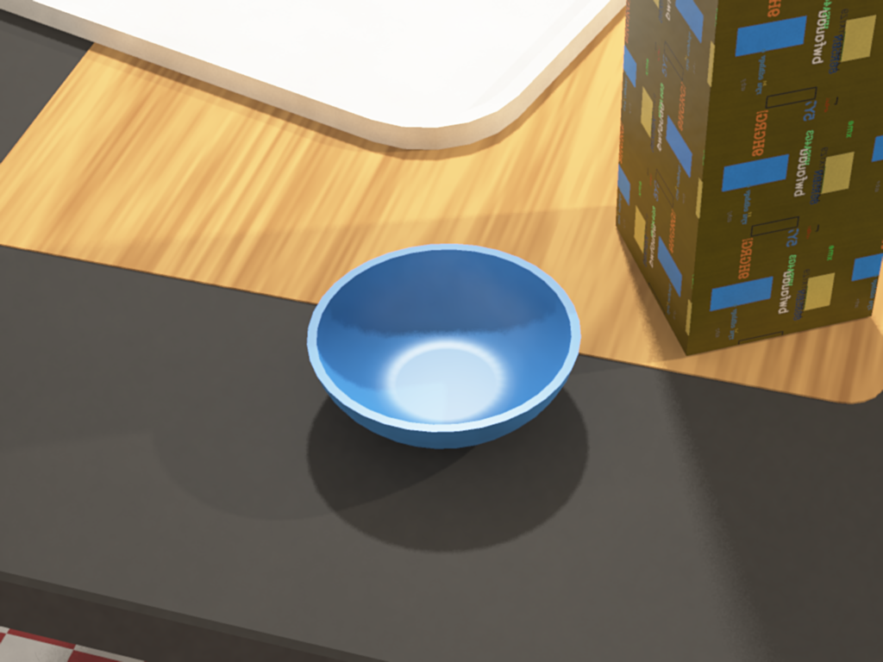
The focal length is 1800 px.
What distance separates the surface at (x=347, y=302) from the camera (cm)?

61.3 centimeters.

How far into the scene is the bowl at (x=444, y=344), counting from the camera (cm)?

62.2 centimeters.

Less than 91 centimeters between the lens and the surface at (x=330, y=98)?

Yep.

Estimate depth: the surface at (x=453, y=78). Give it in cm.

73.8 centimeters.

Could you figure out which of the surface at (x=460, y=216) and the surface at (x=403, y=494) is farther away?

The surface at (x=460, y=216).

Quick check: how far is the bowl at (x=444, y=344) from the surface at (x=305, y=72) (cm)?

17.5 centimeters.

